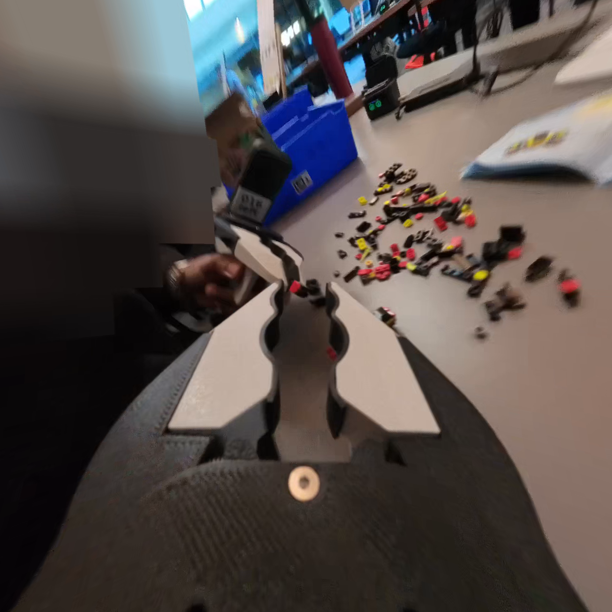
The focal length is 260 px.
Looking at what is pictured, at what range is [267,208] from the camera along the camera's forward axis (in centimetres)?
29.9

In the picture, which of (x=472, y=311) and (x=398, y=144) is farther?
(x=398, y=144)

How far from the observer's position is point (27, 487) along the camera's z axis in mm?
138

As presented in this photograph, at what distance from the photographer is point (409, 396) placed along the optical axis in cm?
7.2

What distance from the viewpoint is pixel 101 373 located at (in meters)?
0.199

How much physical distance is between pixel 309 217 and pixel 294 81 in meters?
4.067

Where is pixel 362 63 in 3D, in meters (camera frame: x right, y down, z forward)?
(0.924, -3.988, 4.219)

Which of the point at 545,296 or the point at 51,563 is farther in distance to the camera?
the point at 545,296

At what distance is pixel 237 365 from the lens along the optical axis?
3.18 inches

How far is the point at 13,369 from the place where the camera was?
155 millimetres

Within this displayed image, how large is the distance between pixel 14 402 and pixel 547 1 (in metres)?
3.388

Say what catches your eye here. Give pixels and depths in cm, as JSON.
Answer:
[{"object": "open booklet", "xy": [546, 149], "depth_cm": 24.0}, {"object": "blue bin", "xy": [314, 149], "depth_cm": 49.8}]

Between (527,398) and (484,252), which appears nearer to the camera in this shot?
(527,398)

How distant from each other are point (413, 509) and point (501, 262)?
0.233 metres

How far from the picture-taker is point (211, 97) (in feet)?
15.105

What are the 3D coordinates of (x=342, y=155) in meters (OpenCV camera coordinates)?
(0.075, -0.308, 0.524)

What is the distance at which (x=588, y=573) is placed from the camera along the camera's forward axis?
0.345 feet

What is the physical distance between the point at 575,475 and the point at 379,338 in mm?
128
